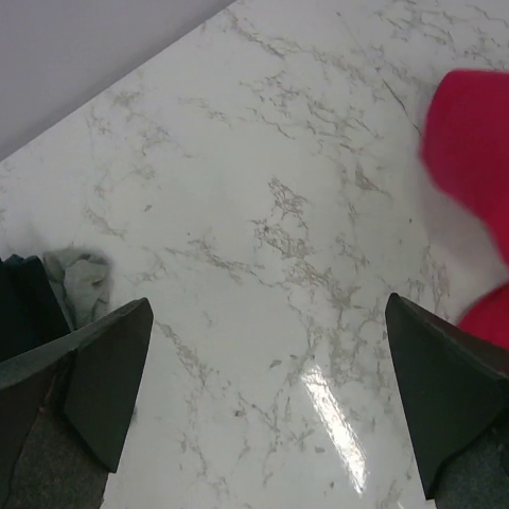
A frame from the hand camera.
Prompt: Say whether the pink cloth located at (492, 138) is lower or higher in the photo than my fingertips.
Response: In the photo, the pink cloth located at (492, 138) appears higher than the fingertips.

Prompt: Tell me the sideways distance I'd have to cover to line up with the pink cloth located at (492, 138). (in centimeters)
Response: Best guess: 19.4 centimeters to the right.

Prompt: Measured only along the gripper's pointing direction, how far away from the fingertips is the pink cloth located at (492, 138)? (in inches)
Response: 8.9 inches from the fingertips.

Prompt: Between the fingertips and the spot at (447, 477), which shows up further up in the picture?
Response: In the picture, the fingertips appear further up.

